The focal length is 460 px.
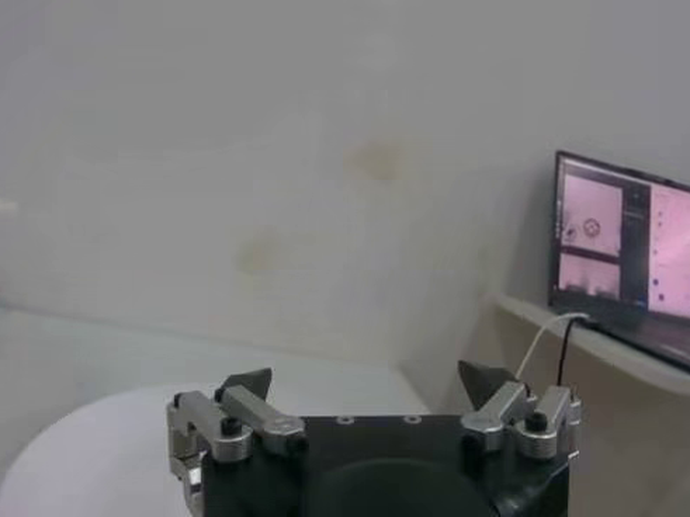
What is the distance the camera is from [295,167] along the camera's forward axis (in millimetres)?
692

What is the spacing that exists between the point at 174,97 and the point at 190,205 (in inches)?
6.01

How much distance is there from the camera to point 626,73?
771 millimetres

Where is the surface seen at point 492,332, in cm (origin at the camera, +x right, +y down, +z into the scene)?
(25.4, 12.7, 79.2)

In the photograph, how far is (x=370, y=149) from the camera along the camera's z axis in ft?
2.32

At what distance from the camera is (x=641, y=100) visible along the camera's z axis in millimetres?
783

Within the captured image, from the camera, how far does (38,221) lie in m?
0.64

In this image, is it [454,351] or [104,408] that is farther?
[454,351]

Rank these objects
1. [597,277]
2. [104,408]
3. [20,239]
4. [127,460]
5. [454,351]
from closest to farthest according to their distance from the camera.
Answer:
[127,460] < [104,408] < [20,239] < [597,277] < [454,351]

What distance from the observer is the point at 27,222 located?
63.9cm

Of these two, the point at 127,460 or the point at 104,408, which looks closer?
the point at 127,460

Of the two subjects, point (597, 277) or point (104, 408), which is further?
point (597, 277)

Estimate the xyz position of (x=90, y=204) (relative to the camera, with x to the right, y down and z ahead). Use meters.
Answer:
(-0.359, -0.076, 0.652)

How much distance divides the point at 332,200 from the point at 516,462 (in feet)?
1.93

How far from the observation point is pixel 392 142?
2.333ft

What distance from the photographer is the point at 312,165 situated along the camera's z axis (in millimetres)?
695

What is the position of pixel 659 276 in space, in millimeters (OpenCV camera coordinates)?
(509, 28, 739)

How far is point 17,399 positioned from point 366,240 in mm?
480

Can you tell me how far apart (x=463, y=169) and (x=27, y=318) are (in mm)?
670

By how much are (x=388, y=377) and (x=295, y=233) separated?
0.26m

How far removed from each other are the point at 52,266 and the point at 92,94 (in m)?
0.25

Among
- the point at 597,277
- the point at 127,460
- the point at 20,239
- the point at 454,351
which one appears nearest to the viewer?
the point at 127,460

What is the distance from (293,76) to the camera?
2.211 feet
